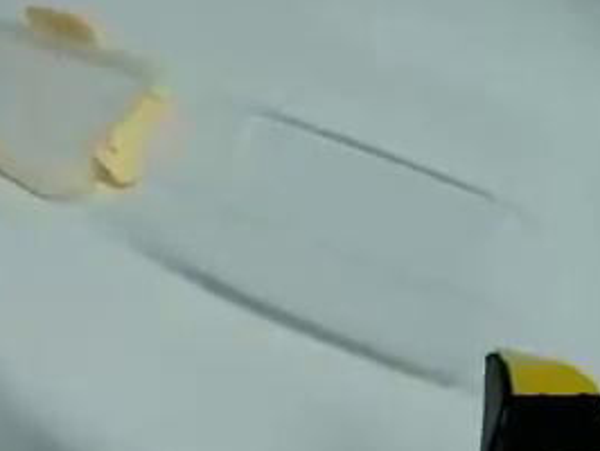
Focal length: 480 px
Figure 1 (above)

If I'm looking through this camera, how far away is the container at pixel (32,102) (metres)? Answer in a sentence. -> Measured from the camera, the container at pixel (32,102) is 0.250 m away.
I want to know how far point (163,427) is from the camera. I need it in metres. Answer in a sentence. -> The distance from the camera to point (163,427) comes out to 0.169 m.
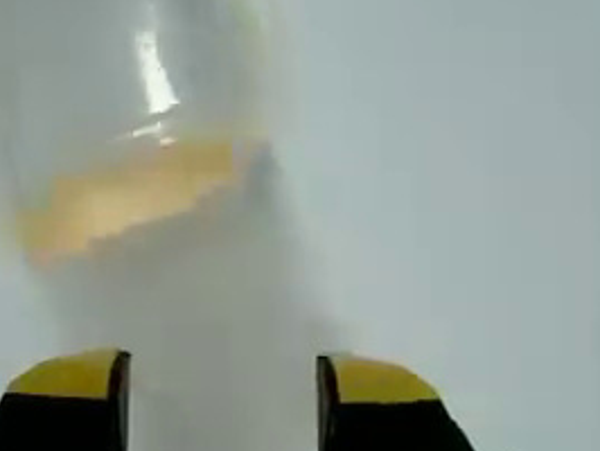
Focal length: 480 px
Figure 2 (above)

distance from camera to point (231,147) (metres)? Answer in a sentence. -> The depth of point (231,147) is 0.199 m.
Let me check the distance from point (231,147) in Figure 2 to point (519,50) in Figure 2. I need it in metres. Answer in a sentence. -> The actual distance between point (231,147) in Figure 2 and point (519,50) in Figure 2 is close to 0.166 m.
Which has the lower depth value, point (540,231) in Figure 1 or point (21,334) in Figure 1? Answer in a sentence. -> In the comparison between point (540,231) in Figure 1 and point (21,334) in Figure 1, the closer to the camera is point (21,334) in Figure 1.
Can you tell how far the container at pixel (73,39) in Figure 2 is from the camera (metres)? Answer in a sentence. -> The container at pixel (73,39) in Figure 2 has a depth from the camera of 0.198 m.
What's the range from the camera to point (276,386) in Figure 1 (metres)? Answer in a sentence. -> Along the camera's viewing axis, point (276,386) in Figure 1 is 0.186 m out.
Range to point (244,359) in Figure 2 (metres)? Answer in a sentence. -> Measured from the camera, point (244,359) in Figure 2 is 0.186 m away.
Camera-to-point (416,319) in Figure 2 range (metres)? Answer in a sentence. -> By my estimate, point (416,319) in Figure 2 is 0.198 m from the camera.
